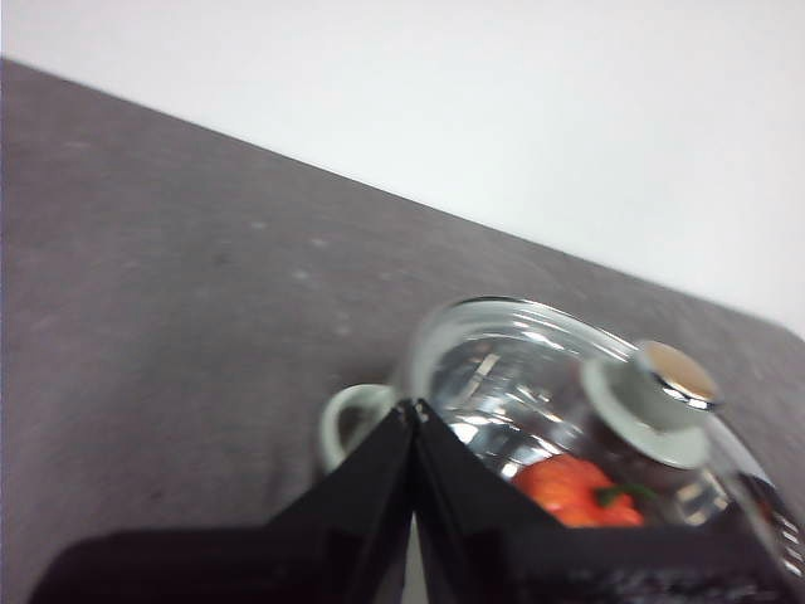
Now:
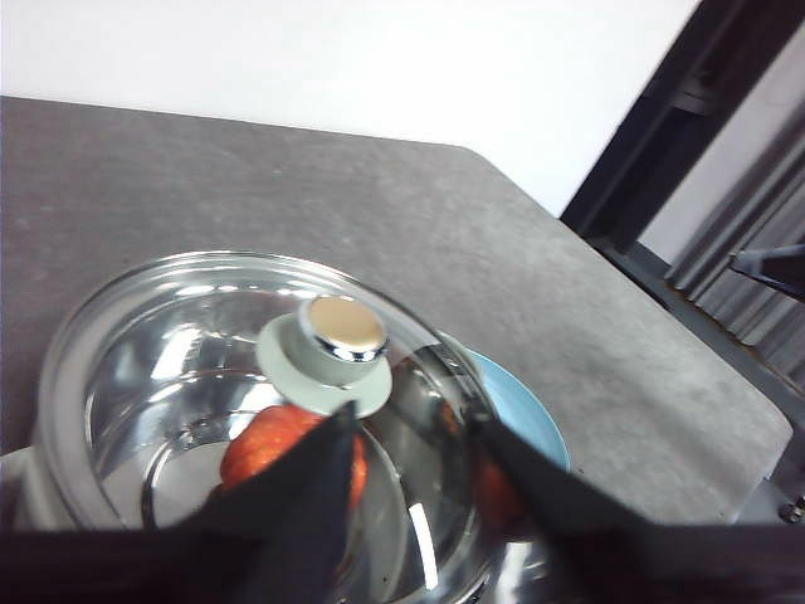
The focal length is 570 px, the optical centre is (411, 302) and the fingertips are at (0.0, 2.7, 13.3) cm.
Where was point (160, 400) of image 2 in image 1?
[470, 423]
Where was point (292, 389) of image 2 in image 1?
[611, 414]
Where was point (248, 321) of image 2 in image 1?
[550, 387]
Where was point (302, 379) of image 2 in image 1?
[621, 411]
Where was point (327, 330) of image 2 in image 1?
[664, 369]
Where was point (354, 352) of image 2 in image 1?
[684, 395]
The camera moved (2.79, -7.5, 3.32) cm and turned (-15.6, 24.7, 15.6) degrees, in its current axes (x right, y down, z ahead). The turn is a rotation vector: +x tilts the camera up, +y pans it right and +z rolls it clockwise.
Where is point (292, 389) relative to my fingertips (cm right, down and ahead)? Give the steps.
In image 1: (611, 414)
Lens distortion: small
With the camera's turn undone = (611, 414) rotated by (15.6, -24.7, -15.6) degrees = (359, 233)
Parallax in y = 233 − 389 = -156 px
Pixels from centre = 233 − 302 = -69 px
Depth = (focal length × move down − pixels from centre × move ahead) / parallax = (570 × (-7.5) − (-69) × 3.32) / (-156) = (-4275 − (-229.08)) / (-156) = -4045.92 / (-156) = 25.9 cm
Right of the camera = (x − centre x) × depth / focal length = (292 − 411) × 25.9 / 570 = -5.4 cm
Down from the camera = (y − centre y) × depth / focal length = (389 − 302) × 25.9 / 570 = 4.0 cm
Offset = (right, down, depth) − fingertips = (-5.4, 4.0, 25.9) − (0.0, 2.7, 13.3) = (-5.4, 1.3, 12.6) cm
Between the fingers? no
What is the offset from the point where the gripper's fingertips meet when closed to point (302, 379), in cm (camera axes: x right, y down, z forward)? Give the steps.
In image 1: (621, 411)
Lens distortion: small
With the camera's turn undone = (621, 411) rotated by (15.6, -24.7, -15.6) degrees = (367, 228)
Parallax in y = 228 − 379 = -151 px
Pixels from centre = 228 − 302 = -74 px
Depth = (focal length × move down − pixels from centre × move ahead) / parallax = (570 × (-7.5) − (-74) × 3.32) / (-151) = (-4275 − (-245.68)) / (-151) = -4029.32 / (-151) = 26.7 cm
Right of the camera = (x − centre x) × depth / focal length = (302 − 411) × 26.7 / 570 = -5.1 cm
Down from the camera = (y − centre y) × depth / focal length = (379 − 302) × 26.7 / 570 = 3.6 cm
Offset = (right, down, depth) − fingertips = (-5.1, 3.6, 26.7) − (0.0, 2.7, 13.3) = (-5.1, 0.9, 13.4) cm
Between the fingers? no
